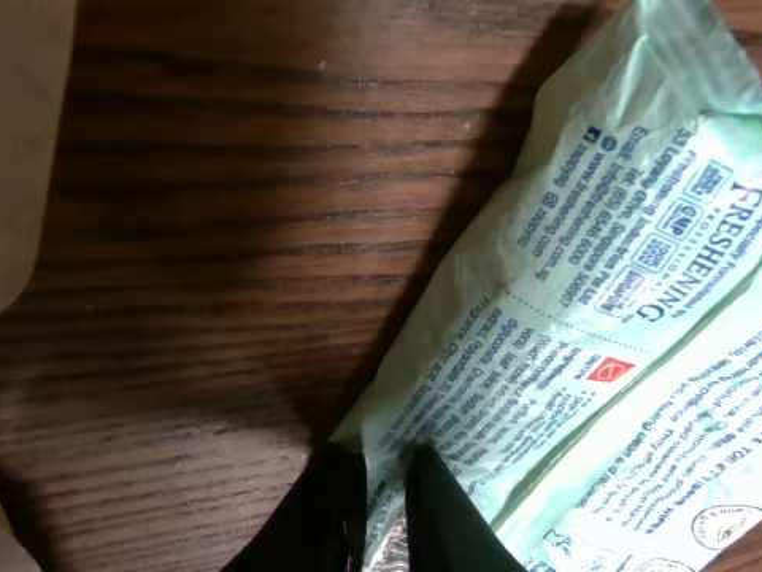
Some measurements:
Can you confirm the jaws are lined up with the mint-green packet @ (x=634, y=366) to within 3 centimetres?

No

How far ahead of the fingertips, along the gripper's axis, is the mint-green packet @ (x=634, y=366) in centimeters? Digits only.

1.0

